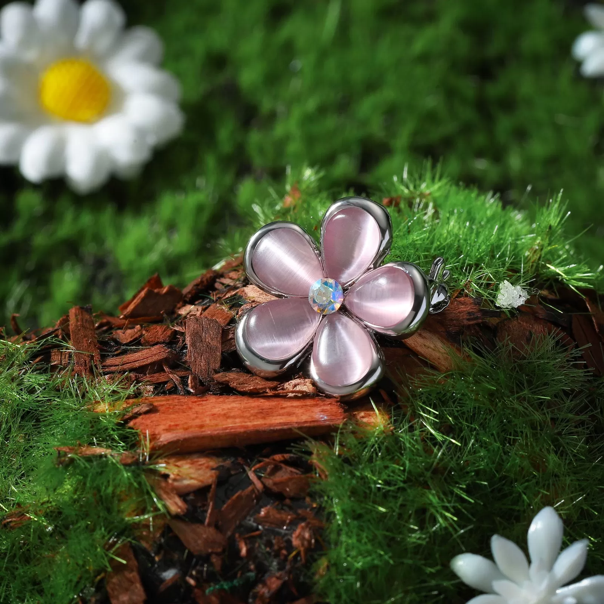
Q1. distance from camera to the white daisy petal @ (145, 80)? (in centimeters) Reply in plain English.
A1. About 20.1 cm.

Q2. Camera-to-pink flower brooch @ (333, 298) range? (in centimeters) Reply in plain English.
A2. Estimated at 13.2 cm.

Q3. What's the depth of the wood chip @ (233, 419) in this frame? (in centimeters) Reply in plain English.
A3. Estimated at 12.5 cm.

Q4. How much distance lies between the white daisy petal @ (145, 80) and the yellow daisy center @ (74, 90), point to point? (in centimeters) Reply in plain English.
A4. Close to 1.5 cm.

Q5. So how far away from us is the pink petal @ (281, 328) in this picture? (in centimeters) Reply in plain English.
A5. Estimated at 13.2 cm.

